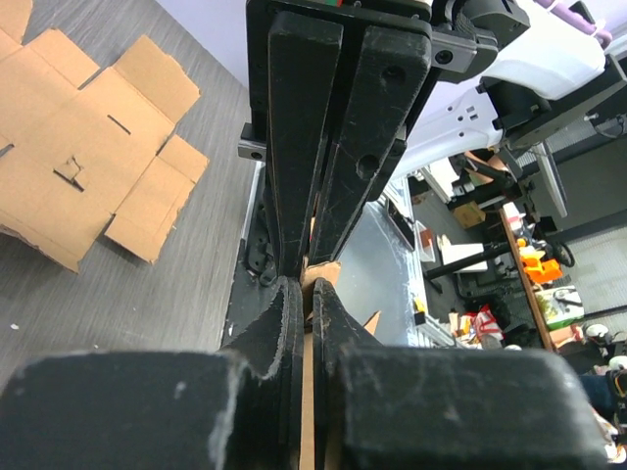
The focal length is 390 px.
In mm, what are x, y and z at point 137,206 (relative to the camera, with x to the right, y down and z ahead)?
(-191, -33, 413)

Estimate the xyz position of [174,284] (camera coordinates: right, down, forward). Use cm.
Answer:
(-15.2, 5.2, 41.8)

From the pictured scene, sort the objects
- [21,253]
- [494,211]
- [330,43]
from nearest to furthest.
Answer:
1. [330,43]
2. [21,253]
3. [494,211]

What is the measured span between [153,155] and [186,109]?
90 millimetres

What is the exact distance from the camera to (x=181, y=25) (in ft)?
1.994

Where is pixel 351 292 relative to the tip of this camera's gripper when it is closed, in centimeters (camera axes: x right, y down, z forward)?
(7.0, 8.3, 55.4)

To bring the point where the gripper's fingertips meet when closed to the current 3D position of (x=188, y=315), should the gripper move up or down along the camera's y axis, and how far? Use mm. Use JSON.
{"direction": "down", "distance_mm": 67}

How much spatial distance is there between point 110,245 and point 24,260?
75 millimetres

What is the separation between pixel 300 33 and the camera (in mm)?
112

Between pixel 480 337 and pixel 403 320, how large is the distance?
103.34 inches

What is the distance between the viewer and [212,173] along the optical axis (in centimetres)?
53.3

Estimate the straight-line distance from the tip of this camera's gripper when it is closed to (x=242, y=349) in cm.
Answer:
7.1

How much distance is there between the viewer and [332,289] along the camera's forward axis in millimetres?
128

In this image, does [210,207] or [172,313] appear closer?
[172,313]

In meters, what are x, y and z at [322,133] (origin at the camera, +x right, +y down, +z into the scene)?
(0.003, -0.036, 0.135)

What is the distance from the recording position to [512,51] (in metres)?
0.295

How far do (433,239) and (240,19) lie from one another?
324.6cm

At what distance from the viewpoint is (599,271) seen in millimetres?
3582

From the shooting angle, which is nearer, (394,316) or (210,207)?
(210,207)

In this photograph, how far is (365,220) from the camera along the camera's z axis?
87.4 centimetres

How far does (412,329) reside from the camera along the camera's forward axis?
84.8 centimetres

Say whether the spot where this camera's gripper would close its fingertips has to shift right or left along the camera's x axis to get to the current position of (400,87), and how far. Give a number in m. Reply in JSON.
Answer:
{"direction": "right", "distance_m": 0.030}

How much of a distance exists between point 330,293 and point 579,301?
8.905 feet

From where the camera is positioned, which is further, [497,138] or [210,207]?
[210,207]

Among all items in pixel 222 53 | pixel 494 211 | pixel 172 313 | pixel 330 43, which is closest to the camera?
pixel 330 43

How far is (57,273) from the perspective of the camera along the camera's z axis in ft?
1.077

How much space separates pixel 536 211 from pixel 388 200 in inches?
154.26
